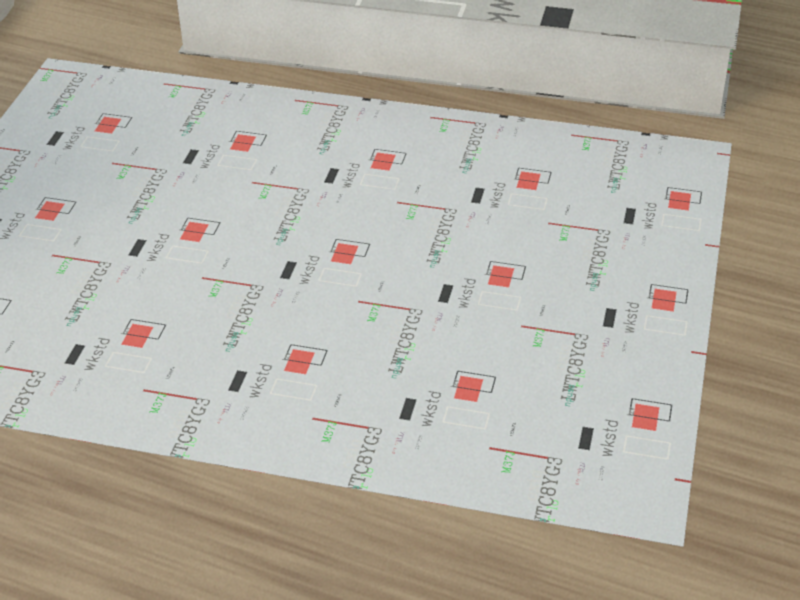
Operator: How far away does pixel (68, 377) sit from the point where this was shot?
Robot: Around 48.8 cm.
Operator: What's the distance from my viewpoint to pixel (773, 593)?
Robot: Somewhere near 41.8 cm.
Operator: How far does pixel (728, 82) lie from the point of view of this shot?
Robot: It's 61.4 cm away.
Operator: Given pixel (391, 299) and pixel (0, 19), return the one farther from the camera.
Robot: The more distant is pixel (0, 19).
